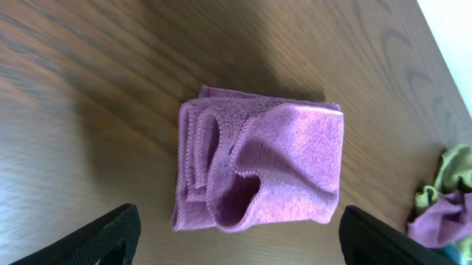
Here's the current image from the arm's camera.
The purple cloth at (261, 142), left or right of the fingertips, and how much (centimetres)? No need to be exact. 2 centimetres right
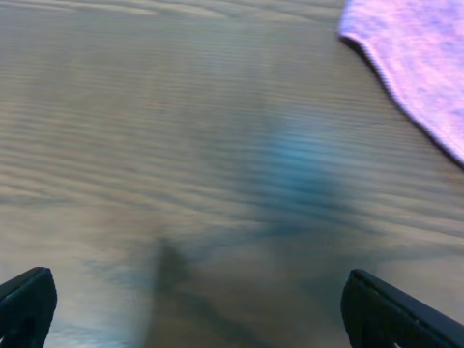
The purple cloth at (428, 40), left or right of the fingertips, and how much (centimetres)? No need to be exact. 18 centimetres right
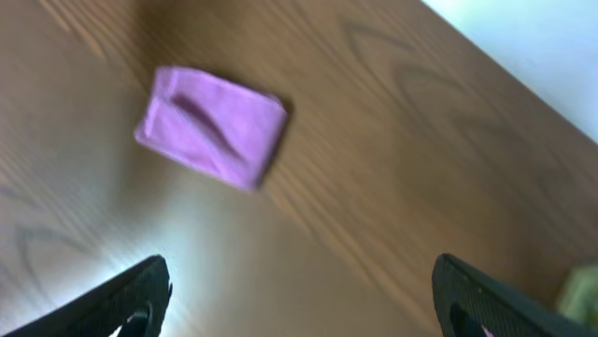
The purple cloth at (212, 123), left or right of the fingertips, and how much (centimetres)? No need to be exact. 10 centimetres left
